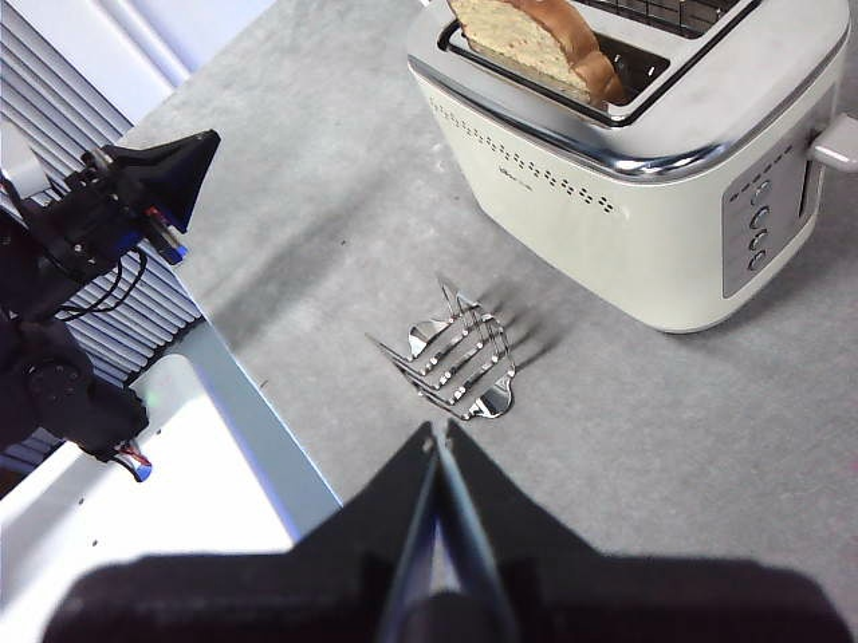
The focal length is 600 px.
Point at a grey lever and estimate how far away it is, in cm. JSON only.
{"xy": [835, 146], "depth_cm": 30.1}
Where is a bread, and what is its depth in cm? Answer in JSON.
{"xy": [540, 39], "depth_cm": 30.7}
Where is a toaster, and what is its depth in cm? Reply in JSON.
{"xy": [672, 200], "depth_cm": 29.3}
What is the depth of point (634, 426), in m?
0.405
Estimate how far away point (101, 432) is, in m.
0.523
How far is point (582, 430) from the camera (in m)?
0.417
